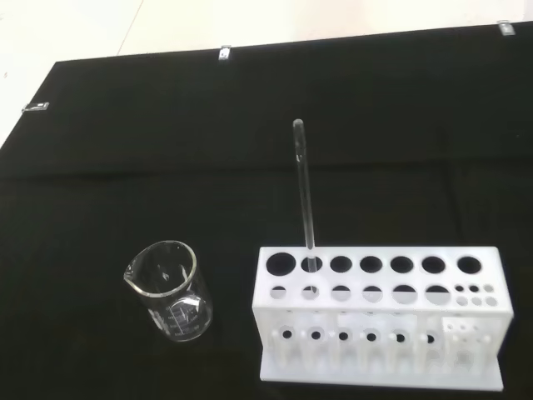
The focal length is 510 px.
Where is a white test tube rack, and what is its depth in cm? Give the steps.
Pixel: (378, 317)
Opposite edges: (254, 315), (511, 319)
Size in pixels = √((511 - 254)² + (319 - 315)²) = 257 px
Actual size ≈ 22.6 cm
Distance from the camera = focal length · actual size / size in pixels = 510 · 22.6 / 257 = 44.8 cm
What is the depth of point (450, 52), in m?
0.86
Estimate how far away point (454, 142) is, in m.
0.71
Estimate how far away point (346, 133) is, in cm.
75.6
